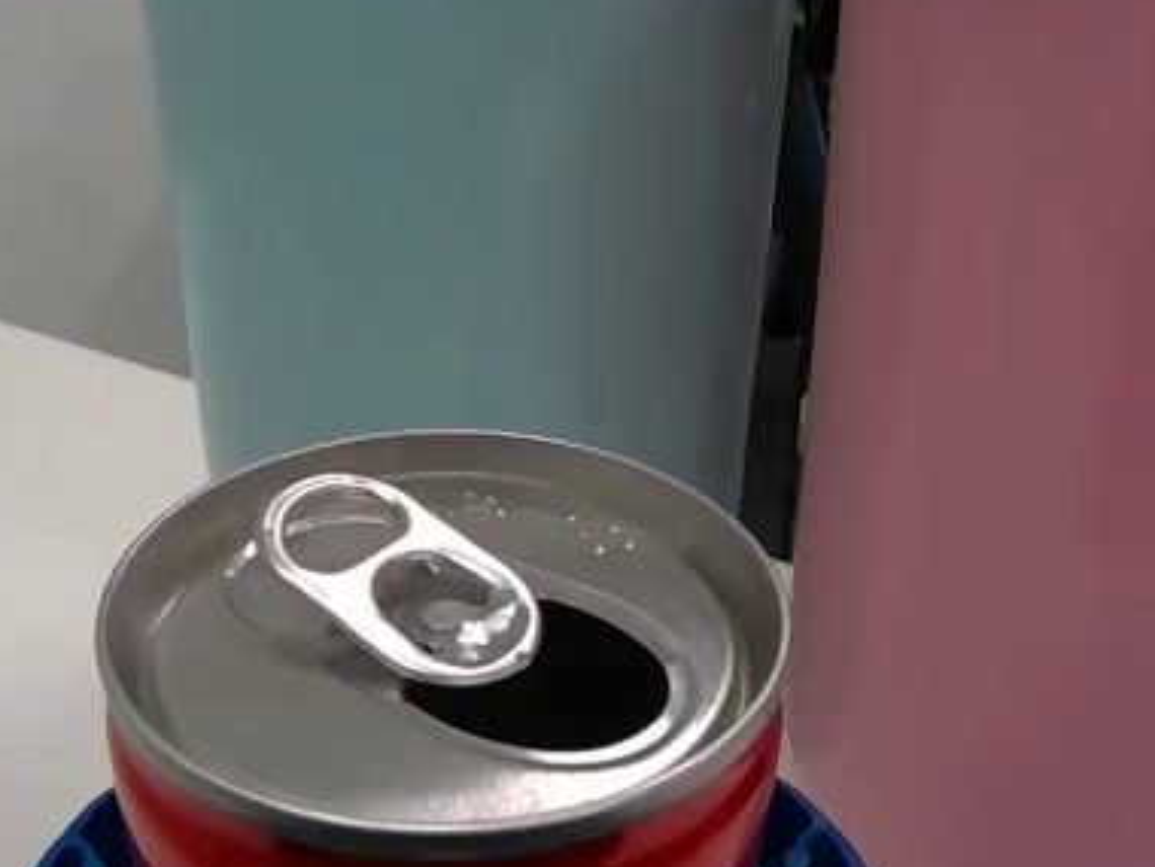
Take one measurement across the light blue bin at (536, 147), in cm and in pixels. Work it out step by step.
Actual size ≈ 13.8 cm
Opposite edges: (164, 144), (771, 183)
Size in pixels = √((771 - 164)² + (183 - 144)²) = 608 px
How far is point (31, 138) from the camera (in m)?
1.555
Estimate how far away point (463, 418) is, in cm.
26.1
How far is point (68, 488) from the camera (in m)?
0.466
